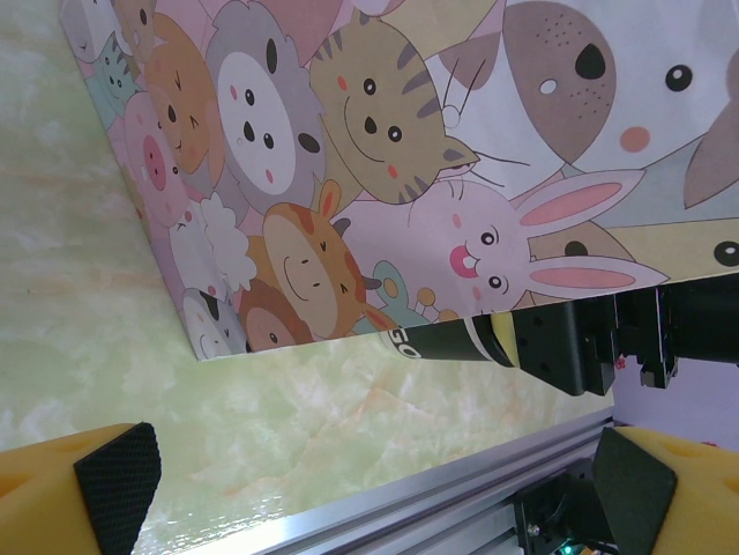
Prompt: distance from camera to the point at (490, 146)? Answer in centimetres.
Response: Around 11.3 centimeters

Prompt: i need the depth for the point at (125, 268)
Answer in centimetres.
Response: Around 25.1 centimeters

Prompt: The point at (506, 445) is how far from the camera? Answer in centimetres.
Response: Around 48.4 centimeters

